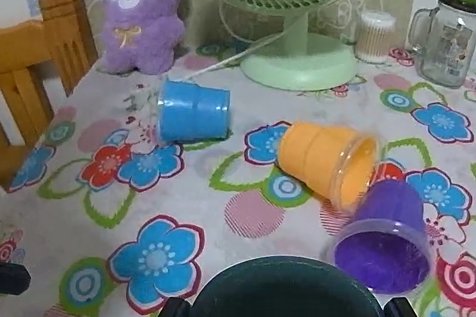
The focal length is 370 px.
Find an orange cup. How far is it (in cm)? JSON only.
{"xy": [330, 160], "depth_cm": 29.6}
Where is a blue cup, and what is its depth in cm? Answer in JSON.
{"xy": [191, 113], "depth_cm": 36.1}
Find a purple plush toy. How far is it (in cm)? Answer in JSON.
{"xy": [142, 4], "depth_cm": 43.7}
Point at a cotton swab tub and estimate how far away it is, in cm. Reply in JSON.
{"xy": [377, 34], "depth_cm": 50.8}
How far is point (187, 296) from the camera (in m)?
0.273
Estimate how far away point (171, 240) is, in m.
0.309
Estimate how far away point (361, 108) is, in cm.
45.2
